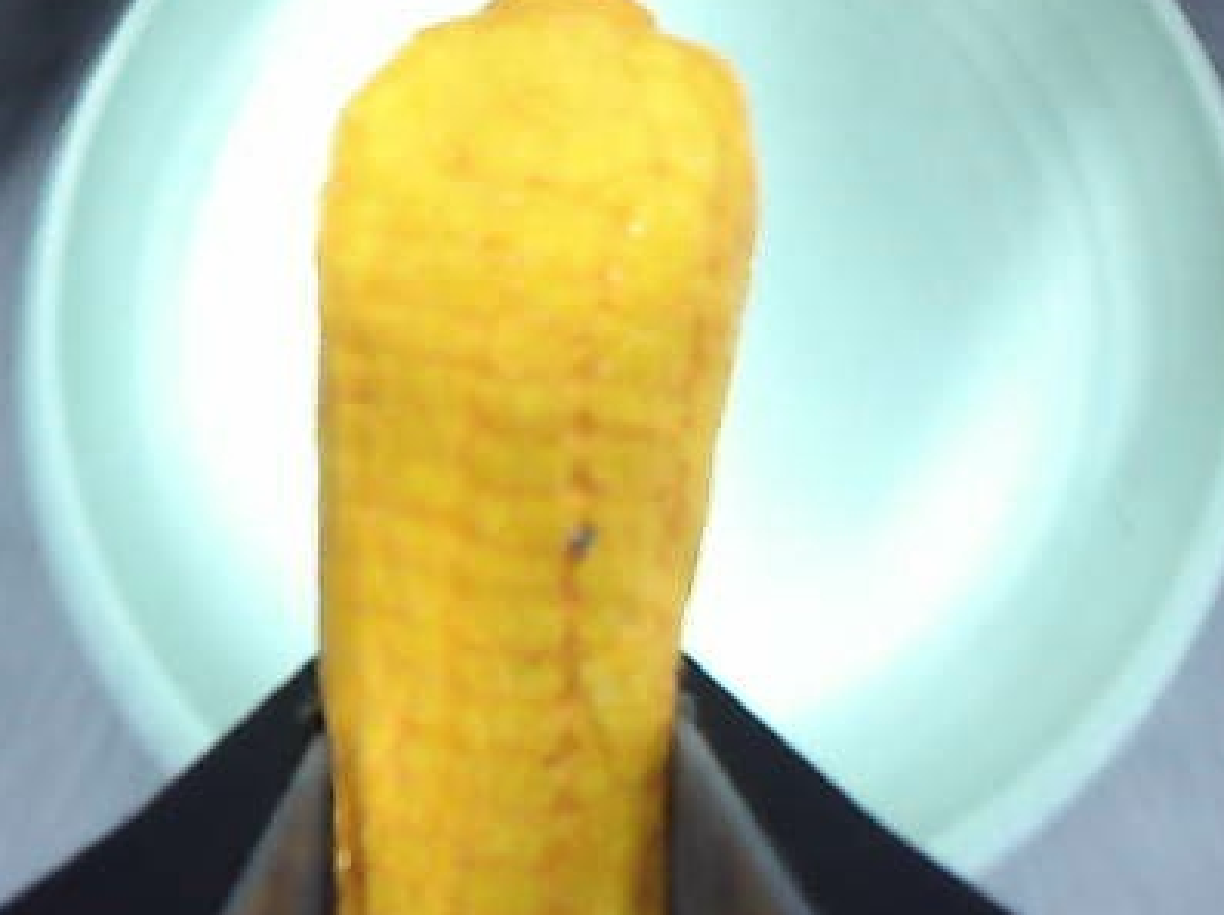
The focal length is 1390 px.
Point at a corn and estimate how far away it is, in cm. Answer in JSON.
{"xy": [541, 198], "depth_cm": 9.7}
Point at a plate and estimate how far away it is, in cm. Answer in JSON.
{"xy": [991, 435], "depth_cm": 25.2}
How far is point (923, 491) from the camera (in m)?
0.255
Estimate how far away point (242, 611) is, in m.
0.256
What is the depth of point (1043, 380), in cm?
24.9
